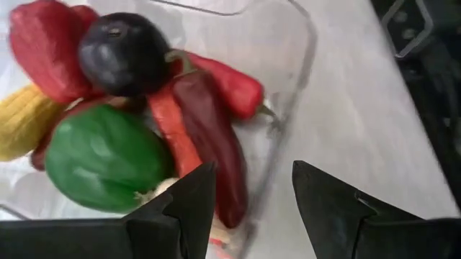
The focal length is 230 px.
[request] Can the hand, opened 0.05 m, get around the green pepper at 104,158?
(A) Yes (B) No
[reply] (B)
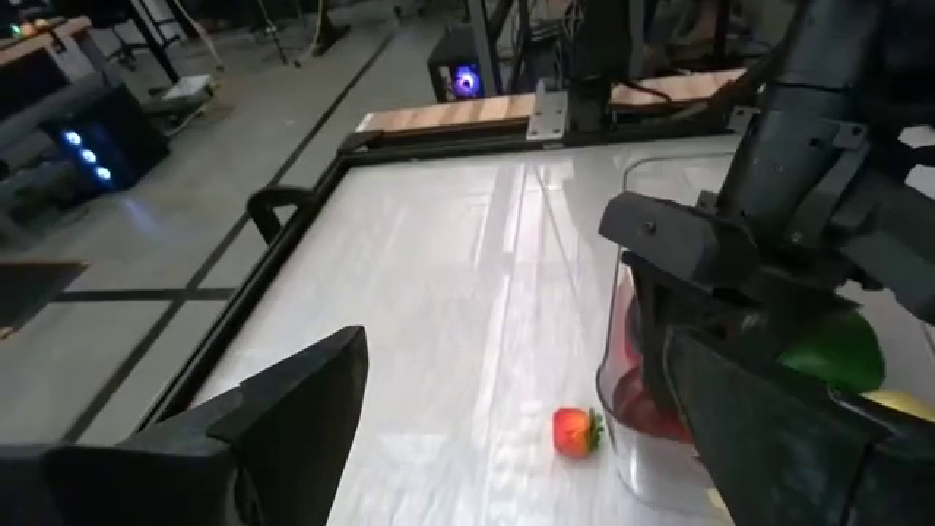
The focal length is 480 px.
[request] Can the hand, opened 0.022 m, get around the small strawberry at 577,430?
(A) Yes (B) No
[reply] (B)
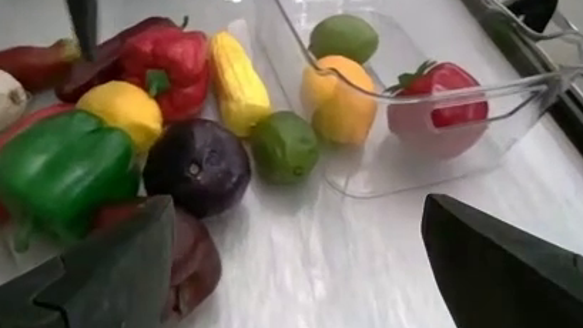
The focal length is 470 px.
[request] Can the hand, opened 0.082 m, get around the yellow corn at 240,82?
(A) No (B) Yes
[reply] (B)
